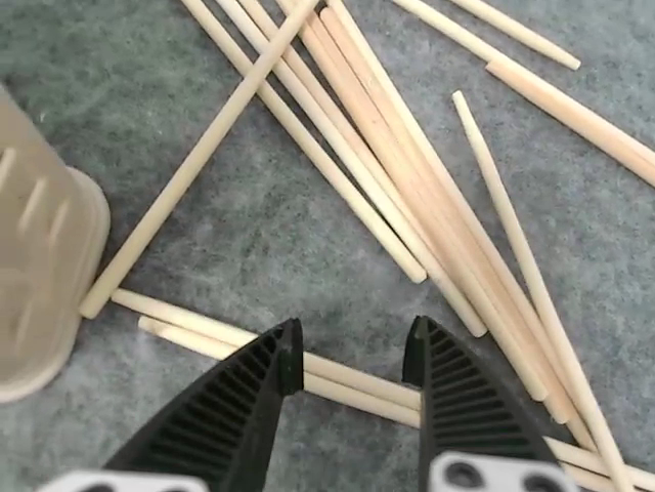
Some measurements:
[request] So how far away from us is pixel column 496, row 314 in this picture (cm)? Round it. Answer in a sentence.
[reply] Seen from the camera, pixel column 496, row 314 lies at a depth of 16 cm.
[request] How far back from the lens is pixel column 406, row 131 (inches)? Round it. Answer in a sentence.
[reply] Measured from the camera, pixel column 406, row 131 is 7 in away.
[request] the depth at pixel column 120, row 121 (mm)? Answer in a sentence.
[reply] The distance between the lens and pixel column 120, row 121 is 163 mm.
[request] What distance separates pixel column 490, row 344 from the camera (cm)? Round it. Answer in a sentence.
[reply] Pixel column 490, row 344 is at a depth of 17 cm.
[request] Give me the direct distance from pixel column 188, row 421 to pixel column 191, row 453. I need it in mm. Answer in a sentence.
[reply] The 3D distance between pixel column 188, row 421 and pixel column 191, row 453 comes to 8 mm.
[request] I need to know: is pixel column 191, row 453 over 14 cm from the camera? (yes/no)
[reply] No.
